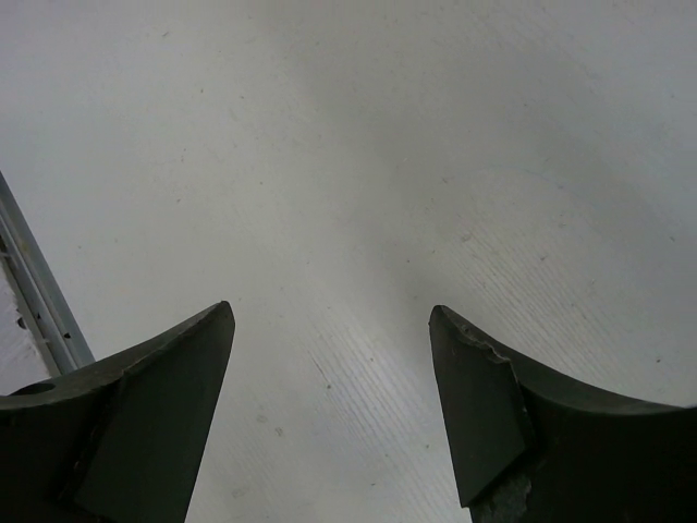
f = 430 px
Range to pixel <426, 178> in millimetres? Roughly is fine.
approx. 280 mm
Is it the case that pixel <437, 227> is closer to the camera than pixel <564, 488>? (yes/no)
no
Tell me if pixel <317, 485> is nearer to the camera than 500 mm. (yes/no)
yes
How much distance separates the camera from pixel <265, 359> in millimetres? Roughly is fine.
approx. 299 mm
